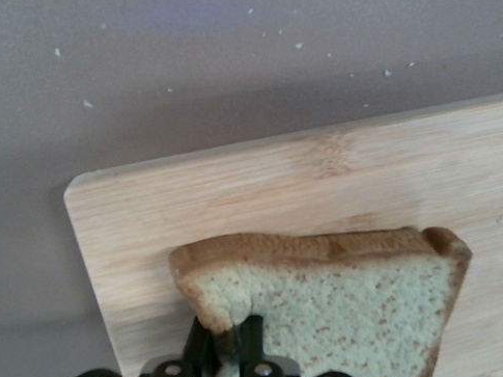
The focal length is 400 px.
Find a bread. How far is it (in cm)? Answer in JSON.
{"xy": [356, 304], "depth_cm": 15.5}
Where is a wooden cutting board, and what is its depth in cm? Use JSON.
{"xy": [463, 167], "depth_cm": 17.2}
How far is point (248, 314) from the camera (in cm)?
14.8
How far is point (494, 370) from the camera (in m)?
0.220
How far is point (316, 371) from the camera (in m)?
0.161
